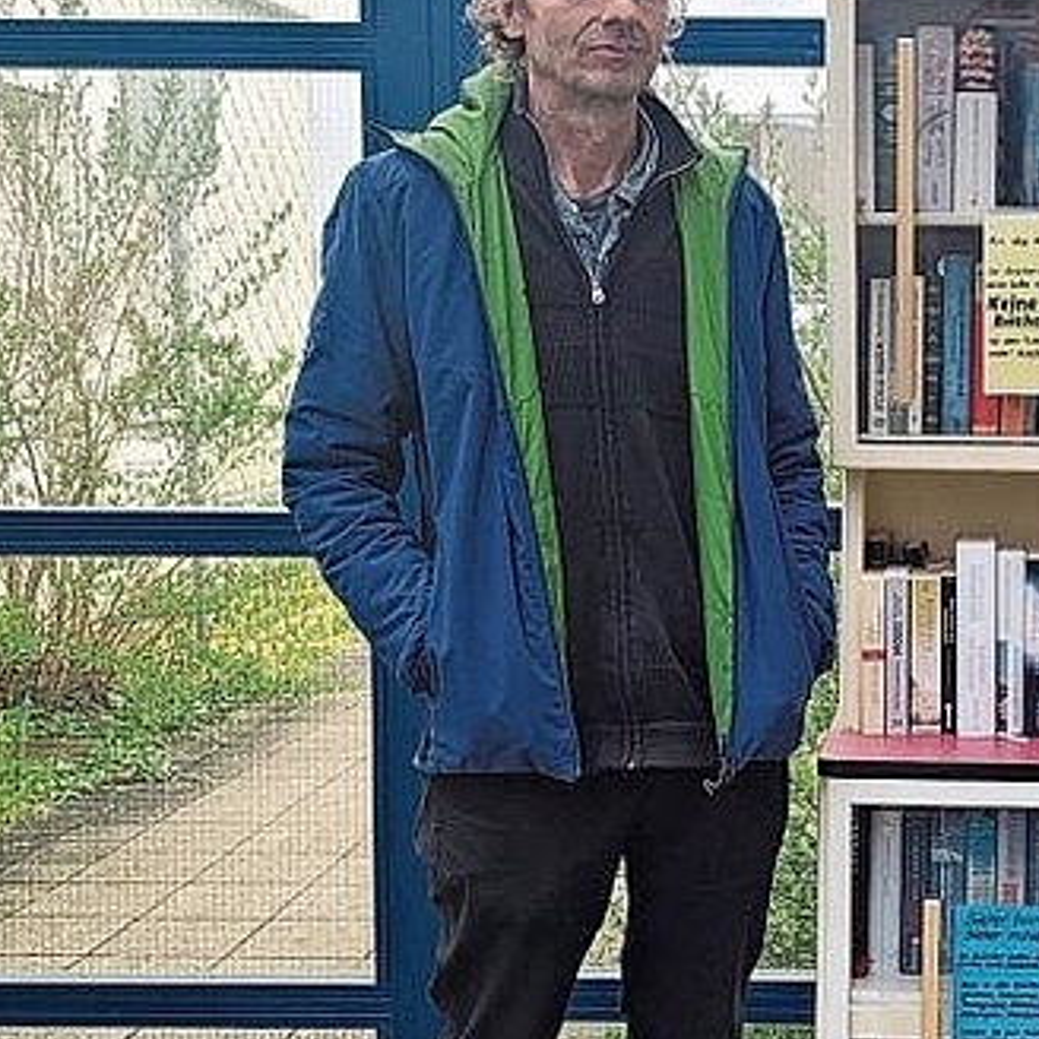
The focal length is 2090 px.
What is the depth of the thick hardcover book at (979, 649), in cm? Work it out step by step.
Edges: (976, 538), (976, 737)
Physical size ≈ 22.9 cm
Size in pixels = 737 - 538 = 199 px
Depth = focal length * physical size / size in pixels = 2090 * 22.9 / 199 = 240.5 cm
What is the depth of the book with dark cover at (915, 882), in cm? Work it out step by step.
Edges: (915, 810), (915, 973)
Physical size ≈ 18.2 cm
Size in pixels = 973 - 810 = 163 px
Depth = focal length * physical size / size in pixels = 2090 * 18.2 / 163 = 233.4 cm
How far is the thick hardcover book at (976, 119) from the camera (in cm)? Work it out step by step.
Edges: (979, 25), (975, 212)
Physical size ≈ 21.5 cm
Size in pixels = sqrt((979 - 975)^2 + (212 - 25)^2) = 187 px
Depth = focal length * physical size / size in pixels = 2090 * 21.5 / 187 = 240.3 cm
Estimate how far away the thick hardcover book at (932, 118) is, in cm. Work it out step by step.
Edges: (935, 25), (935, 211)
Physical size ≈ 21.3 cm
Size in pixels = 211 - 25 = 186 px
Depth = focal length * physical size / size in pixels = 2090 * 21.3 / 186 = 239.3 cm
